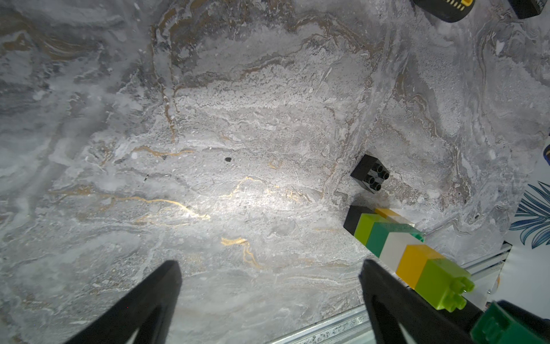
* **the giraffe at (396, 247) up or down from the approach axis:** Down
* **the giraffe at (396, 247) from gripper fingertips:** 168 mm
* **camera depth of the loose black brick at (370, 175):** 228 mm
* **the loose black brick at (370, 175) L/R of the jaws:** Right
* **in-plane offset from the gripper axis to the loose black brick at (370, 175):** Right 118 mm, then down 27 mm
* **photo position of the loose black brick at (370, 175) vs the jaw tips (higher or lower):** Higher
